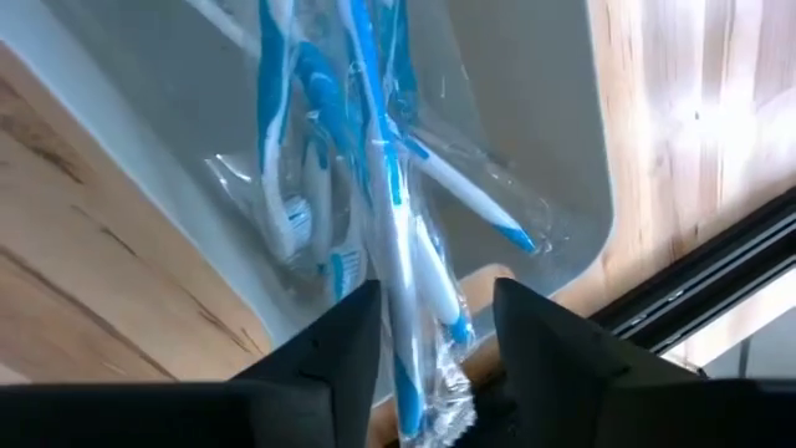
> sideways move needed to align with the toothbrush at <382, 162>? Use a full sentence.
The left/right gap between the gripper fingers and the toothbrush at <382, 162> measures 18 mm left.
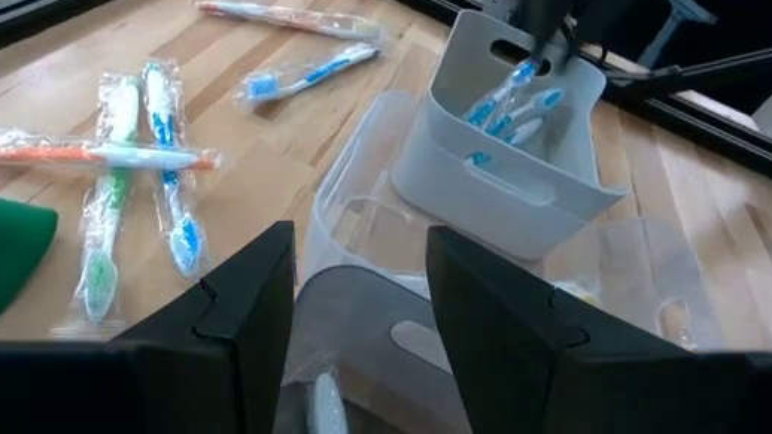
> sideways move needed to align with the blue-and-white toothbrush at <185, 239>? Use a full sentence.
The left/right gap between the gripper fingers and the blue-and-white toothbrush at <185, 239> measures 80 mm left.
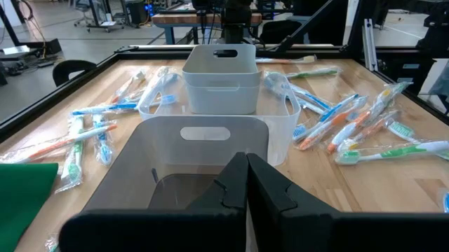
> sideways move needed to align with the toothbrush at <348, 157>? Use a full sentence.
The left/right gap between the gripper fingers and the toothbrush at <348, 157> measures 159 mm right.
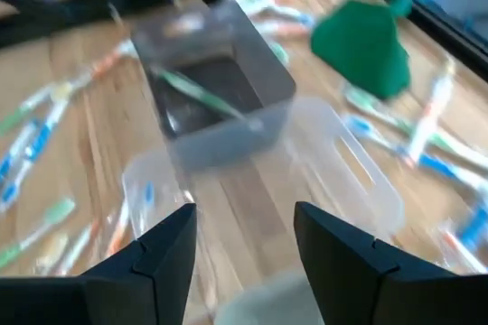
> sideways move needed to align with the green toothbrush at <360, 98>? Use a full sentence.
The left/right gap between the gripper fingers and the green toothbrush at <360, 98> measures 156 mm right.
